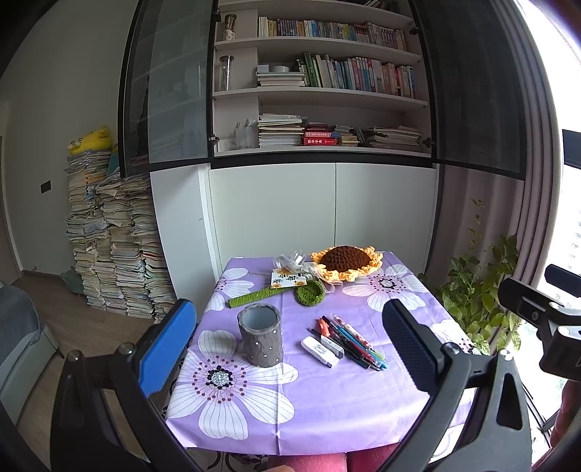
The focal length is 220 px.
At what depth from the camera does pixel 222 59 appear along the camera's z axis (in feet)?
2.29

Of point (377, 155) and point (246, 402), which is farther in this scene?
point (377, 155)

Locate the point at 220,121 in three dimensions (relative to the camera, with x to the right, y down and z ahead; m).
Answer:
(-0.309, -0.503, 0.836)

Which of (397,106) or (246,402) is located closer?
(246,402)

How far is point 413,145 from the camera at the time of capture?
3.074ft

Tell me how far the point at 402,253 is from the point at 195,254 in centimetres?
97.0

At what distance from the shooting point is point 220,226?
915mm

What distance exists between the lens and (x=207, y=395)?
273 mm

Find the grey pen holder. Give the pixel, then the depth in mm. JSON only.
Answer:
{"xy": [260, 335], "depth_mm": 307}

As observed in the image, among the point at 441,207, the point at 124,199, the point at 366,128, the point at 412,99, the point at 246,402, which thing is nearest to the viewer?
the point at 246,402

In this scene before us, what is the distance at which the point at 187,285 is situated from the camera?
0.94 meters

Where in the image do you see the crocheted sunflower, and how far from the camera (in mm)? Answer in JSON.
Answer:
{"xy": [346, 261], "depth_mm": 559}

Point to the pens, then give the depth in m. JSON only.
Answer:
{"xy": [348, 339], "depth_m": 0.375}

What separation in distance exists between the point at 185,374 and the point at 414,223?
106.4 cm

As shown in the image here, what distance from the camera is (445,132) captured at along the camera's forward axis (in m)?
0.76

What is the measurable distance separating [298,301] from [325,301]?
64mm

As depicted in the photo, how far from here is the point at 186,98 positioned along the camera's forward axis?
599 mm

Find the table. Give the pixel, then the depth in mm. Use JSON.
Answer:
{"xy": [326, 417], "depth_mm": 242}

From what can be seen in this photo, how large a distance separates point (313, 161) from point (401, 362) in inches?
30.16

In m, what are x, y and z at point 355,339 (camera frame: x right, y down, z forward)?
(0.121, 0.194, 0.382)

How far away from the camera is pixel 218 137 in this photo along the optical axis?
85.7 cm
